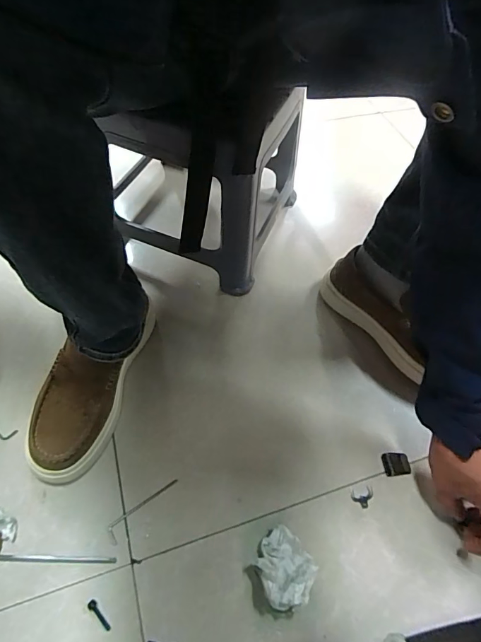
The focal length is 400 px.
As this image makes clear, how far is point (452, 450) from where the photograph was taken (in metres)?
0.452

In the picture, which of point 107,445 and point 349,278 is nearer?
point 107,445

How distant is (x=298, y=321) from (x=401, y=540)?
1.061ft

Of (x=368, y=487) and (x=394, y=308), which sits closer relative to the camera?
(x=368, y=487)

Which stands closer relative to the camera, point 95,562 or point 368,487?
point 95,562

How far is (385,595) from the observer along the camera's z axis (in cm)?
46.4

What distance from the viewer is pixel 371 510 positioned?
51.0 cm

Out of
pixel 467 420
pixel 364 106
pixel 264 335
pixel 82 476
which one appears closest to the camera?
pixel 467 420

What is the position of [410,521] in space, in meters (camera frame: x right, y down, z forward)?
(0.210, 0.246, 0.509)

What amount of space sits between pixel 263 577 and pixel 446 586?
0.698 ft

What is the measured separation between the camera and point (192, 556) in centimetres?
47.3

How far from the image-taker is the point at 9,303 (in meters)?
0.679

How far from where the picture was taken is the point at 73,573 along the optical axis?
453 mm

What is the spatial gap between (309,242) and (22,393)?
1.776ft

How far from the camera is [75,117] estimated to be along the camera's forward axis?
0.250 metres

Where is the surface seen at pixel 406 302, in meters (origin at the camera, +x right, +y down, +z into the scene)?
(0.236, -0.027, 0.568)

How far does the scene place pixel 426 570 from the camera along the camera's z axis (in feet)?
1.584

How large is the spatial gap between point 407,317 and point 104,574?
0.497 metres

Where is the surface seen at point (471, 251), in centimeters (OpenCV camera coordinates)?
(18.4, -5.6, 31.7)

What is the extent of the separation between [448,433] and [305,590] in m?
0.232

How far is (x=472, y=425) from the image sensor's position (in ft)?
1.438

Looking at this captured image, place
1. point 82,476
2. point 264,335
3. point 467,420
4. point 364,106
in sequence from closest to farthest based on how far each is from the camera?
1. point 467,420
2. point 82,476
3. point 264,335
4. point 364,106

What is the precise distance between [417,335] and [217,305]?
326mm
